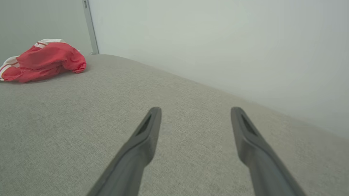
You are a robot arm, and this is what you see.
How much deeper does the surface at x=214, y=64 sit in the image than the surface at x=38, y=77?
0.195 m

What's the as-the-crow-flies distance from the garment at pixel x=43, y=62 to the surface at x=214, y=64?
0.493 m

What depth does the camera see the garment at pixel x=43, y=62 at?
0.438 m

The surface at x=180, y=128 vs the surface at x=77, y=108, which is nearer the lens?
the surface at x=180, y=128

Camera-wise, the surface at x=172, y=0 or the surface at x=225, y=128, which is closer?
the surface at x=225, y=128

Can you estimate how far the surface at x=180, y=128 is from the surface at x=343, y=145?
0.296 m

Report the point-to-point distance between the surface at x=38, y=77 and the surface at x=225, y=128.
0.445 m

